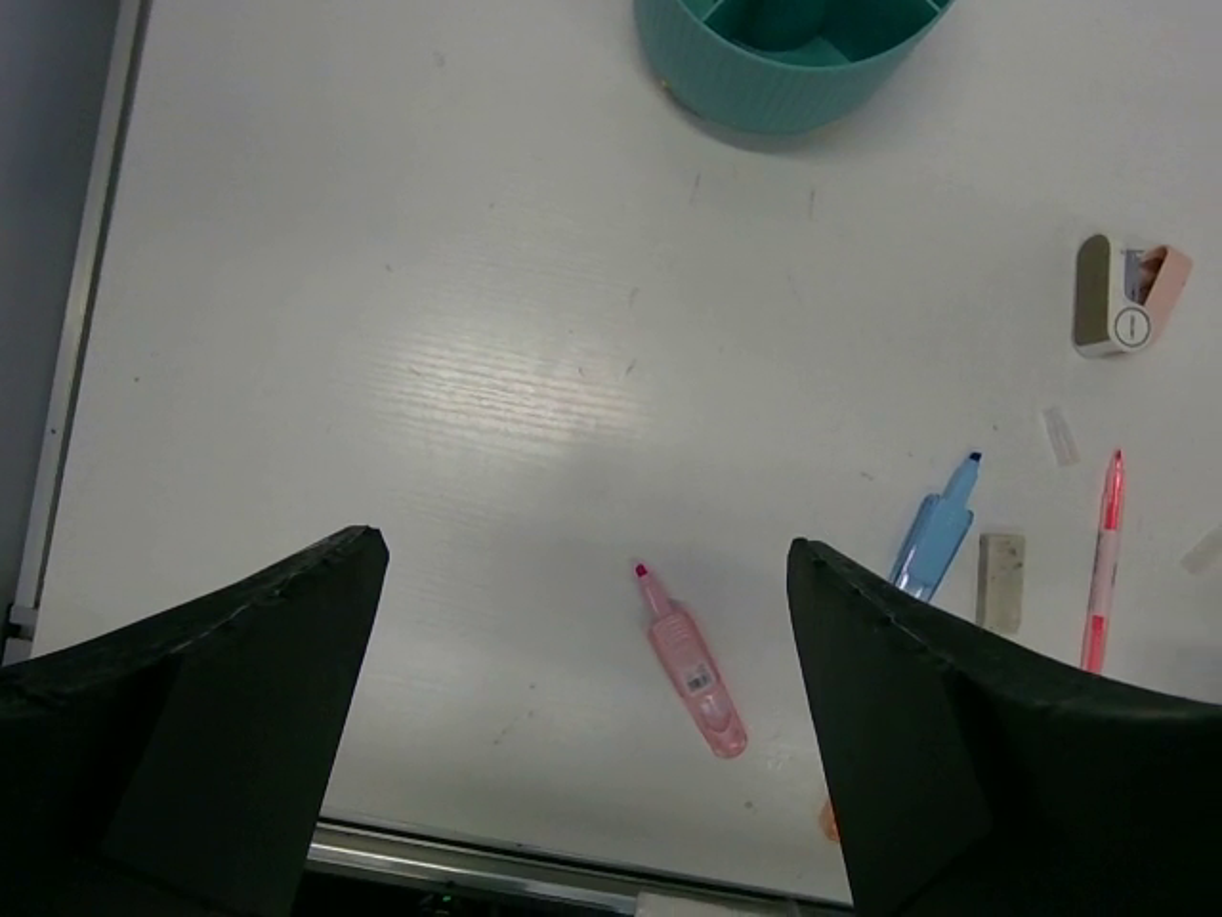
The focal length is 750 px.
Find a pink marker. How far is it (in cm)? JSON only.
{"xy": [684, 658], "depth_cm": 40.3}
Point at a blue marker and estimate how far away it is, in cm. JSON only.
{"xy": [944, 520], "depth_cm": 40.5}
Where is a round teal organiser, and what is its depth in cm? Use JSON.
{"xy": [753, 65], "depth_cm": 32.0}
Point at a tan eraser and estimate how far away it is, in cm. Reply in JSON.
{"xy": [1003, 553], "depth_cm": 40.9}
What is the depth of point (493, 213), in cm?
40.5
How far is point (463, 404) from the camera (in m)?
0.407
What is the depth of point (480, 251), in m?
0.406
